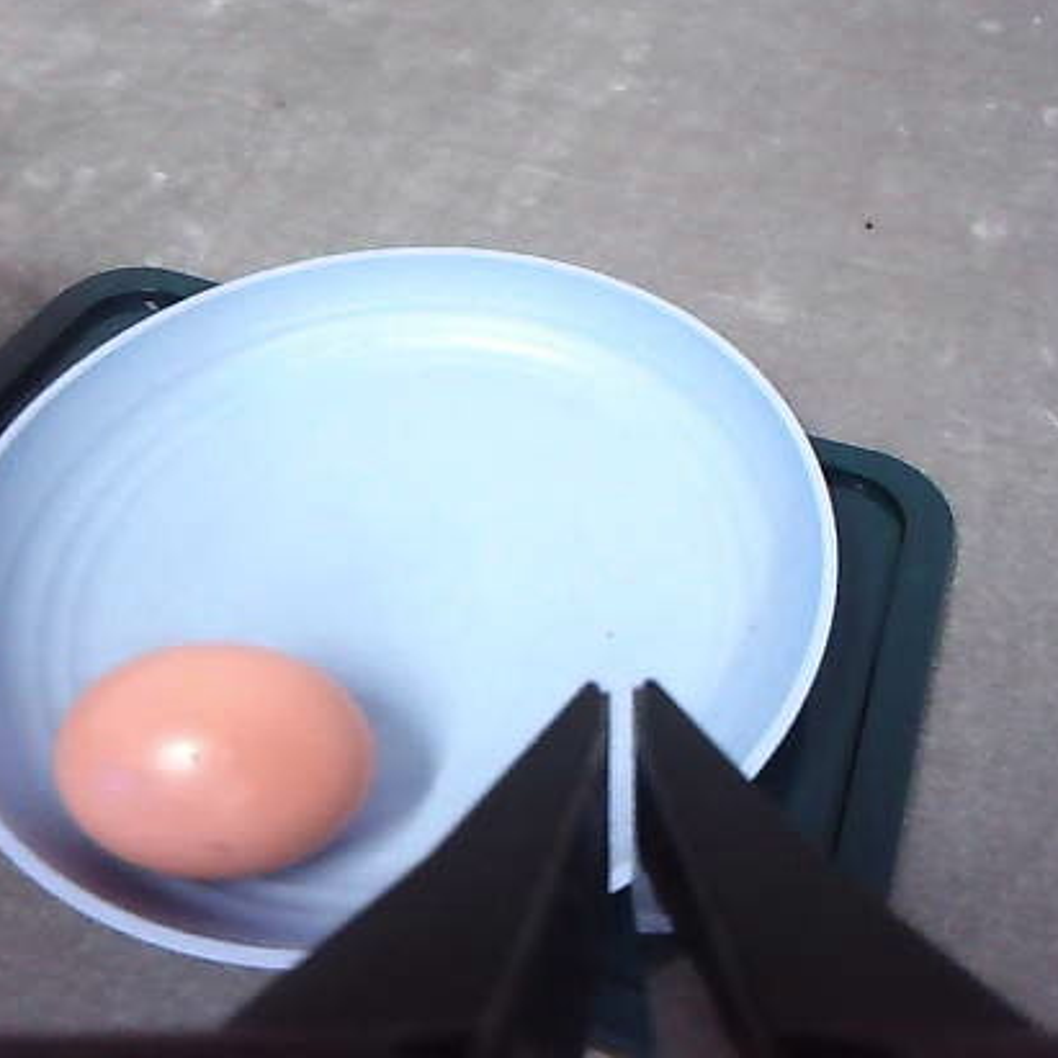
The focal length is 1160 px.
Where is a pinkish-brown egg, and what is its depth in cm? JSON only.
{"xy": [214, 760], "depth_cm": 20.9}
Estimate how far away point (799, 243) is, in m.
0.389
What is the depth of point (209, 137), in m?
0.423
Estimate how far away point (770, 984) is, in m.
0.070
